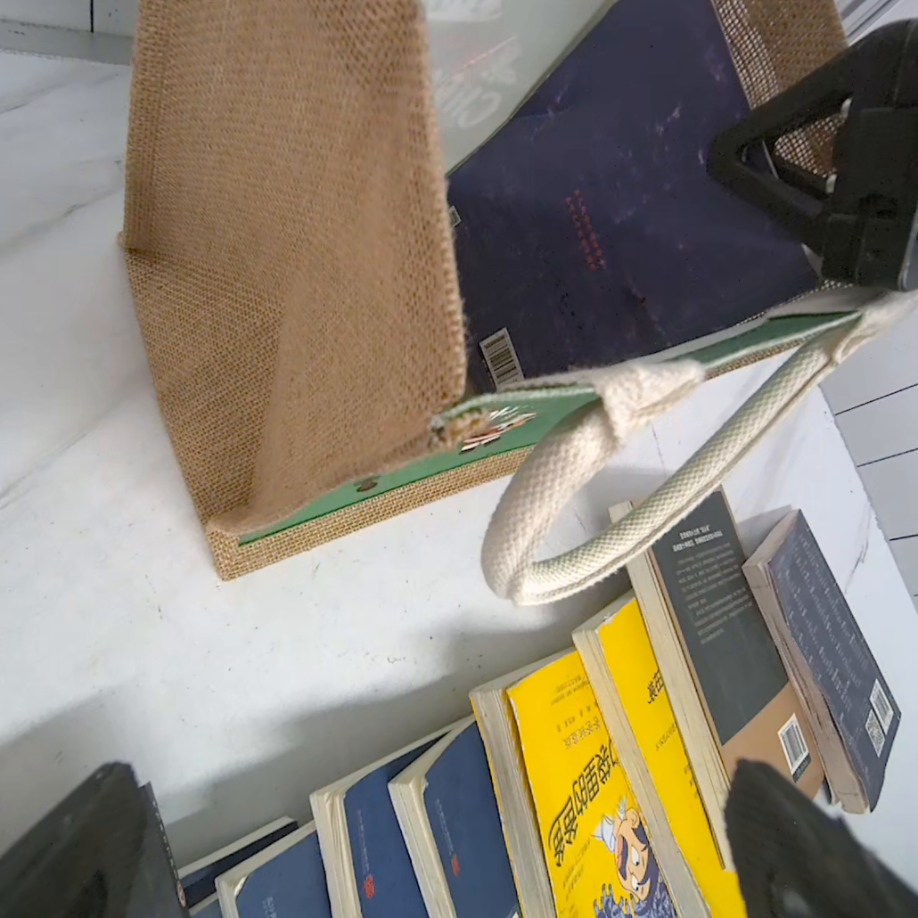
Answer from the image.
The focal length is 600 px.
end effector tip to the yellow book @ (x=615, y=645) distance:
28.9 cm
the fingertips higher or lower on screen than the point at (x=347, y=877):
higher
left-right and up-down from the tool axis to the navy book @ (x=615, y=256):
9.8 cm right; 3.2 cm up
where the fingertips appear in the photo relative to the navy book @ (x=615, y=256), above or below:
below
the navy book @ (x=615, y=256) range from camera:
30.7 cm
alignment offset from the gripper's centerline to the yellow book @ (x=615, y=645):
11.3 cm right; 16.8 cm down
